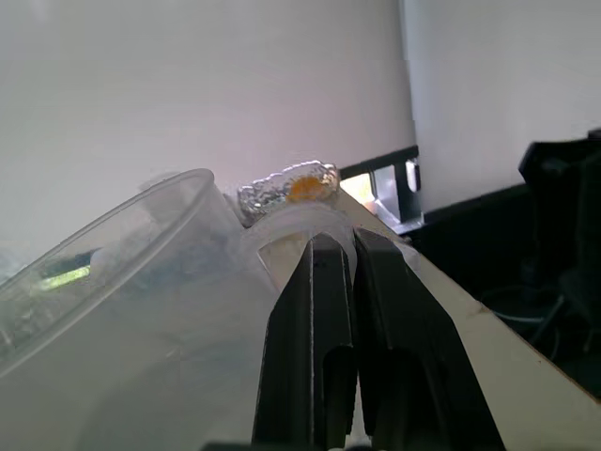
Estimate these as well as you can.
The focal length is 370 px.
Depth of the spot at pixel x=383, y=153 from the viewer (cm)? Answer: 87.7 cm
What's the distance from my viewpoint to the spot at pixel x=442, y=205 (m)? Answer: 0.972 m
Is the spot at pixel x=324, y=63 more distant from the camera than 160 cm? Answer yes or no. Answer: no
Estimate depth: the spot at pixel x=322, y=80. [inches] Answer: 31.2 in
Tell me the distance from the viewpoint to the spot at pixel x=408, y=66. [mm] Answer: 818 mm
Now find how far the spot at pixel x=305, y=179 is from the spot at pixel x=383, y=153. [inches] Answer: 13.6 in
